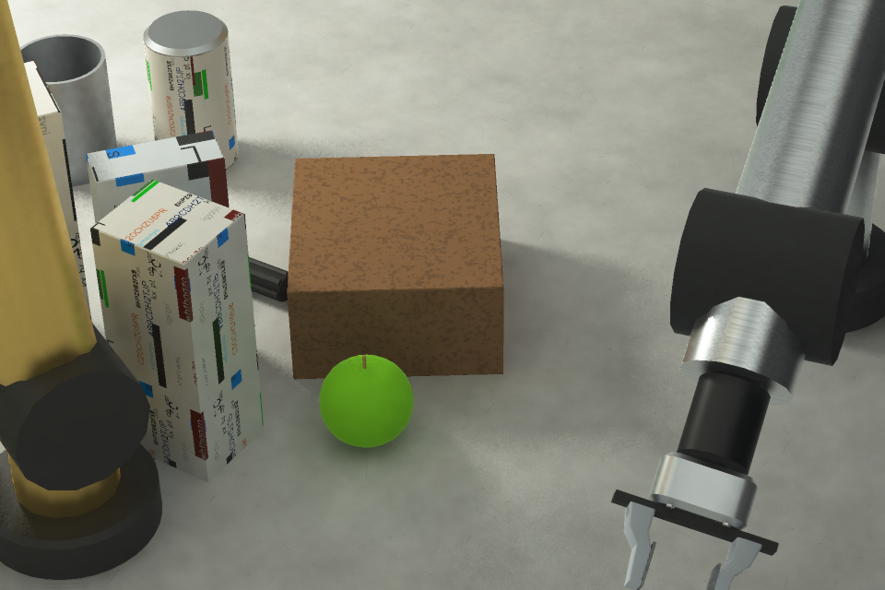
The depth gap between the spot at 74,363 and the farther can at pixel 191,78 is thirty-seven centimetres.
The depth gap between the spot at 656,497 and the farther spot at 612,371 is twenty-nine centimetres.
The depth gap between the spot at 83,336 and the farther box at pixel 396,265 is twenty centimetres.
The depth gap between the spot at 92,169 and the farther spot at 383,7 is fifty-one centimetres.
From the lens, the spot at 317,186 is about one hundred fifty-nine centimetres away.
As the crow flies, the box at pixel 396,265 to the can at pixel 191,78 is twenty-seven centimetres.
